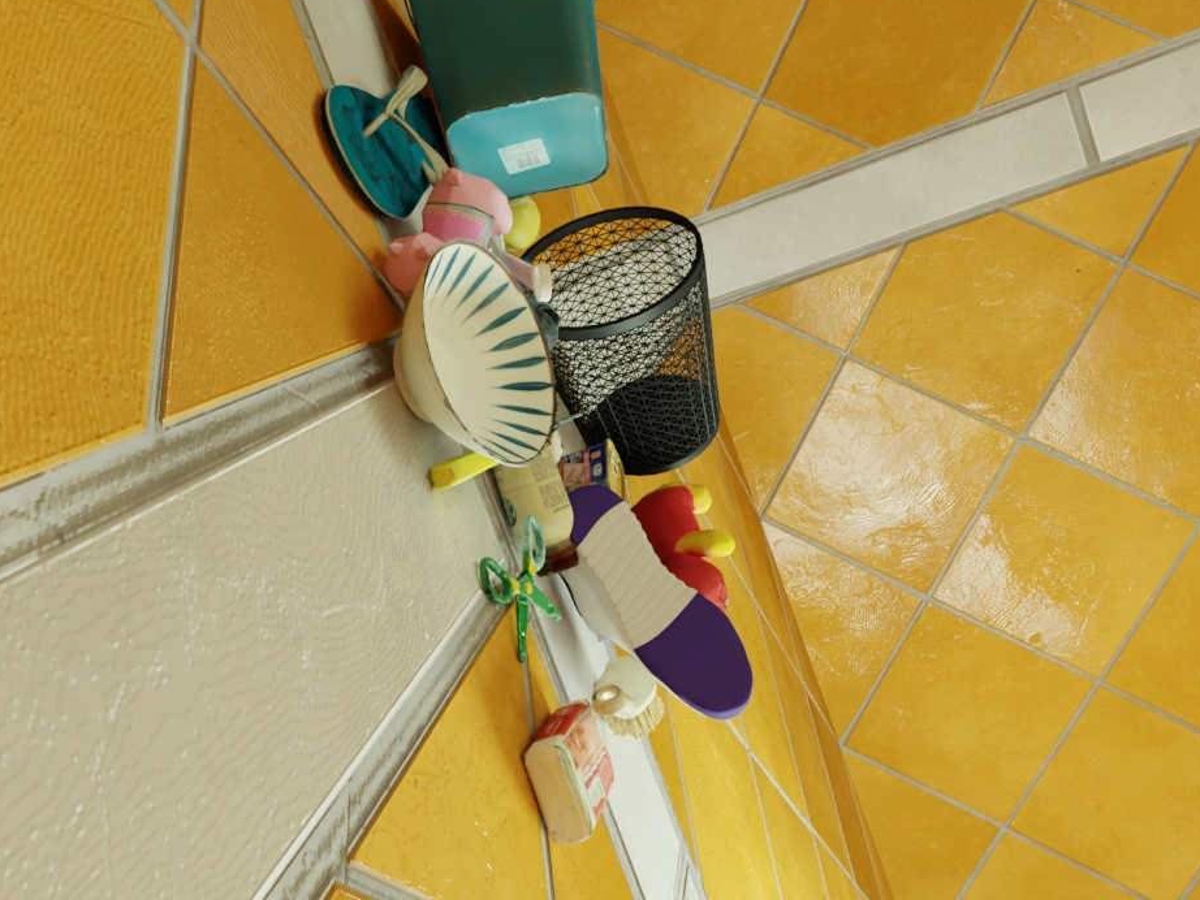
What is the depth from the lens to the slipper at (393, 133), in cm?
103.7
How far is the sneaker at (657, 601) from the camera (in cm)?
109.3
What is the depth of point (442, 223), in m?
0.951
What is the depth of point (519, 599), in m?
0.971
